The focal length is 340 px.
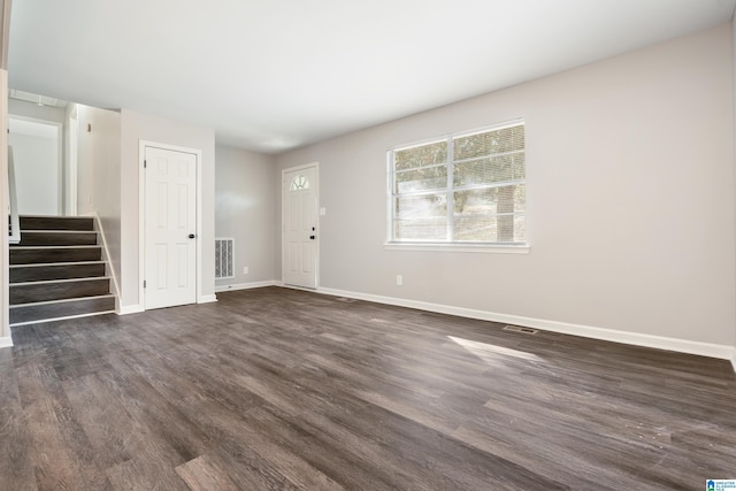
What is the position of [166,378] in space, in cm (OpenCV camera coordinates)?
(-135, 89, 229)

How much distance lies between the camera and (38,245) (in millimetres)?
4520

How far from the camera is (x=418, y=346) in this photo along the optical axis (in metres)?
2.98

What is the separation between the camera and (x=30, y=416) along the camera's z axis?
1806 millimetres

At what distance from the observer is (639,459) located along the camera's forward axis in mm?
1455

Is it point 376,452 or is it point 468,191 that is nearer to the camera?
point 376,452

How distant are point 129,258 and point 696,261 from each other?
586 centimetres

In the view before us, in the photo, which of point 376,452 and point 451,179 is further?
point 451,179

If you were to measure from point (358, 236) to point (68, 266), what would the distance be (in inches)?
150

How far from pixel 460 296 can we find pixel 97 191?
218 inches

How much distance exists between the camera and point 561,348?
9.53ft

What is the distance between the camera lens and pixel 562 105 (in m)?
3.36

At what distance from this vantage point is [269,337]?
326 centimetres

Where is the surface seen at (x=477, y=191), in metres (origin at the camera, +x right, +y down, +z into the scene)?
(1.28, -0.63, 3.97)

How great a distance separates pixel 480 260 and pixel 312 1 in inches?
116

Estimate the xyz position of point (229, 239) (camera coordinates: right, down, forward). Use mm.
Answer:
(-2495, -104, 6148)

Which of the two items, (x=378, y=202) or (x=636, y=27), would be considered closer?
(x=636, y=27)

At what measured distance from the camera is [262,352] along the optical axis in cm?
283

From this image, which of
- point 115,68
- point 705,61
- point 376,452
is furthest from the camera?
point 115,68

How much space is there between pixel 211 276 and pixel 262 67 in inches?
125

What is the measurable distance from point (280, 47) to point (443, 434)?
308 centimetres

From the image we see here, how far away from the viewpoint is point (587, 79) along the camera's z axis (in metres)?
3.22

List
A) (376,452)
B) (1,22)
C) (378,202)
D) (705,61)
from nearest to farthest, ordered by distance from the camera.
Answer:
(376,452)
(1,22)
(705,61)
(378,202)
